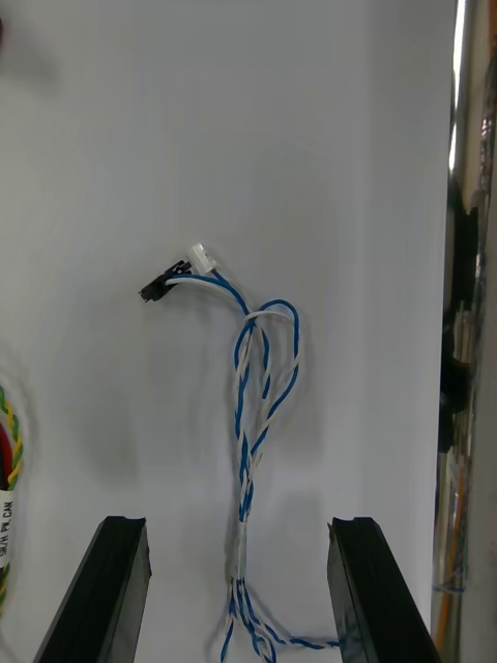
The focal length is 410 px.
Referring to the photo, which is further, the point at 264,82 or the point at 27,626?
the point at 27,626

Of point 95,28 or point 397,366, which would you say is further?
point 397,366

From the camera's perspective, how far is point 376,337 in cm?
11.6

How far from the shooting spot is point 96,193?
10.2cm

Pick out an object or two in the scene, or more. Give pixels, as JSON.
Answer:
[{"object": "blue-and-white cable", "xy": [254, 414]}, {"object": "cable tag", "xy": [5, 527]}]

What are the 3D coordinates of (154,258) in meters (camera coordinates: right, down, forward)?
(-0.022, -0.019, 0.106)

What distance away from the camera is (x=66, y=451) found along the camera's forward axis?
0.115 metres

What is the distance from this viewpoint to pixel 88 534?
0.120 metres

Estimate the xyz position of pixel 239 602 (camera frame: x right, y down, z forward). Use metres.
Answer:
(0.000, 0.087, 0.129)

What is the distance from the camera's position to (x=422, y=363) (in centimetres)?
11.9

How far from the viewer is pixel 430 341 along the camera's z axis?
0.385 feet

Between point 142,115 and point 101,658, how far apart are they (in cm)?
11.2

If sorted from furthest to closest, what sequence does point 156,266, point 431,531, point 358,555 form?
point 431,531
point 156,266
point 358,555

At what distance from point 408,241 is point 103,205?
0.267ft

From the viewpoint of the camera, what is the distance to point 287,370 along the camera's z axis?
116mm

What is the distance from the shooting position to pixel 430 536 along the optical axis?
0.430 feet

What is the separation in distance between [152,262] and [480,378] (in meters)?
0.096

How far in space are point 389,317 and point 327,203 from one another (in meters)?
0.036
